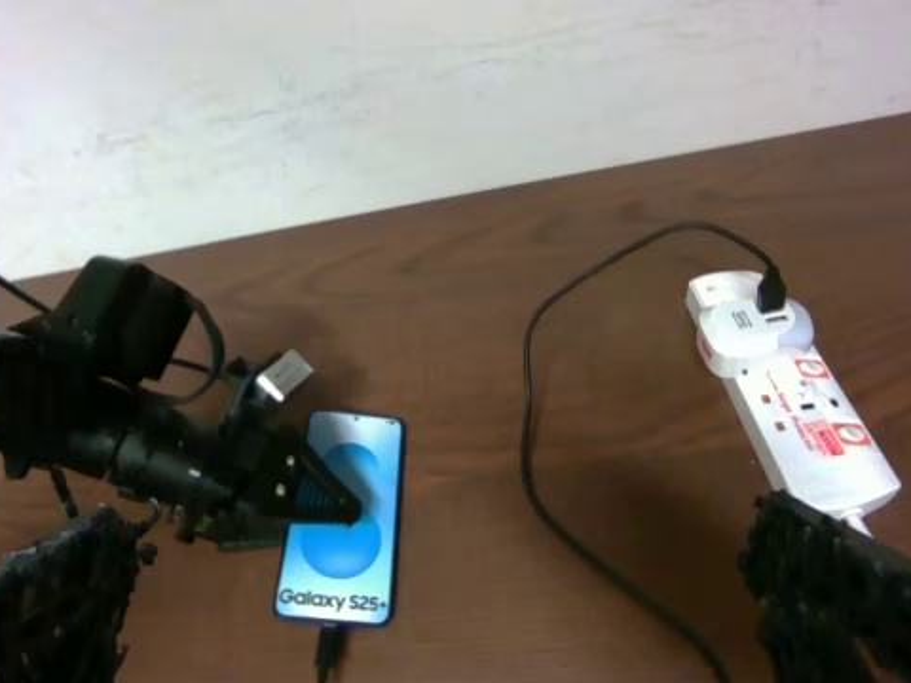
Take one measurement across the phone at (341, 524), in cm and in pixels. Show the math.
Physical size ~ 15.8 cm
Edge pixels: (331, 621), (353, 413)
Size in pixels = sqrt((353 - 331)**2 + (621 - 413)**2) = 209 px
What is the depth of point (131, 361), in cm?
34.8
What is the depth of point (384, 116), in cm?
61.6
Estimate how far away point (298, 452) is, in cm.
38.9
